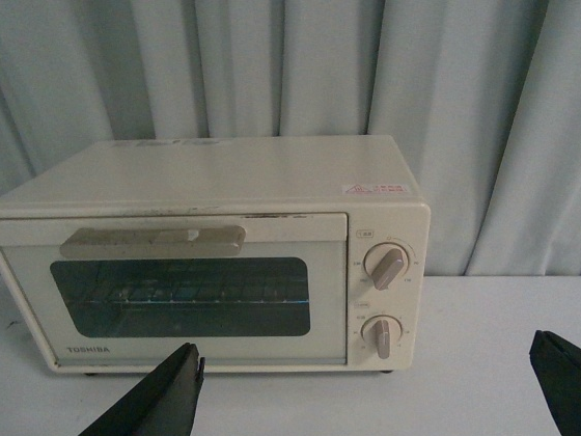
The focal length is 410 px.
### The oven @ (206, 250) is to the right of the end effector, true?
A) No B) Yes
A

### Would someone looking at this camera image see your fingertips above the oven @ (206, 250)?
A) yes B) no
B

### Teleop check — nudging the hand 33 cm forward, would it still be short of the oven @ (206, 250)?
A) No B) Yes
A

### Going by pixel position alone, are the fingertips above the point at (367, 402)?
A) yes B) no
A

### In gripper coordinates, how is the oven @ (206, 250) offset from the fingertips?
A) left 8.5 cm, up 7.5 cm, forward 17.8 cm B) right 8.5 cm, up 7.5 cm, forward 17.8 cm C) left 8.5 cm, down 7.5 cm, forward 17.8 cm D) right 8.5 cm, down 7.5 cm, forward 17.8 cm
C

